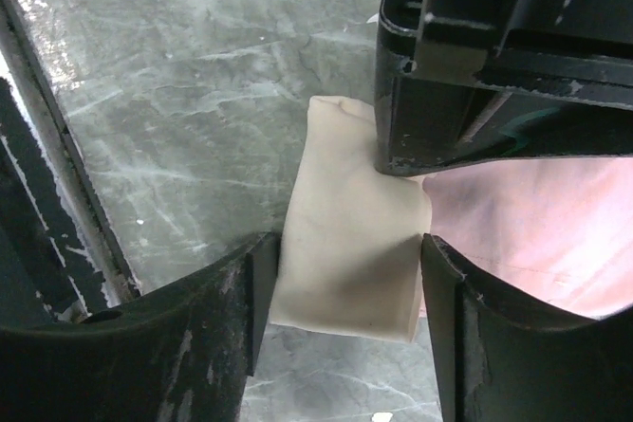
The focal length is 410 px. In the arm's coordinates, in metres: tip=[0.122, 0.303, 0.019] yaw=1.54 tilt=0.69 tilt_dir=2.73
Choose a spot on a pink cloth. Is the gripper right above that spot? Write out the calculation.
Pink cloth: at (595, 229)
Going straight down, the gripper lands at: (348, 244)
Error right in the image ≈ 0.119 m
Error up in the image ≈ -0.008 m (as if seen from straight overhead; perspective puts the point's pixel above the landing spot)
Image right, in the arm's axes = (cos(yaw), sin(yaw)) = (cos(1.54), sin(1.54)) = (0.031, 1.000)
Image up, in the arm's axes = (-sin(yaw), cos(yaw)) = (-1.000, 0.031)
Move = error right * image right + error up * image up = 0.119 * (0.031, 1.000) + (-0.008) * (-1.000, 0.031) = (0.012, 0.119) m
New position = tip + move = (0.122, 0.303) + (0.012, 0.119) = (0.134, 0.422) m
Distance to move = sqrt(0.012^2 + 0.119^2) = 0.120 m
Lined up (within 0.02 m)? 0.120 >= 0.02, so no
